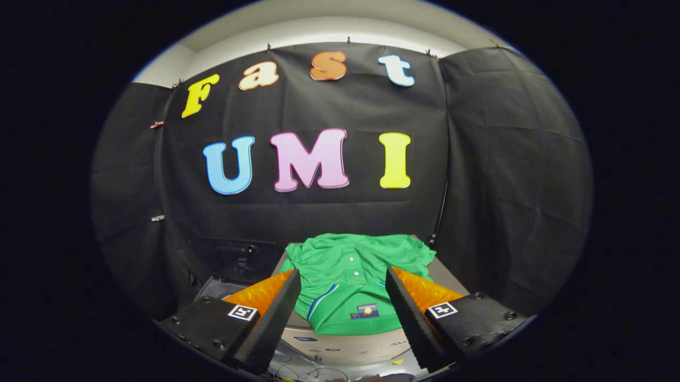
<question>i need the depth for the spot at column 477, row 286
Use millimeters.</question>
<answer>580mm</answer>
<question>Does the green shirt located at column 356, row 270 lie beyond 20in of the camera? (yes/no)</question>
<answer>no</answer>
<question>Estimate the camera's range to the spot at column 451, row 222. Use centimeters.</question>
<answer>82cm</answer>
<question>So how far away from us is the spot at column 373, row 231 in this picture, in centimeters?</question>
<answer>88cm</answer>
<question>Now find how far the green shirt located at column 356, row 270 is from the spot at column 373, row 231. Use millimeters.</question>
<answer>567mm</answer>
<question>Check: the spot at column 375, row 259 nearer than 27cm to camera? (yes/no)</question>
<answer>no</answer>
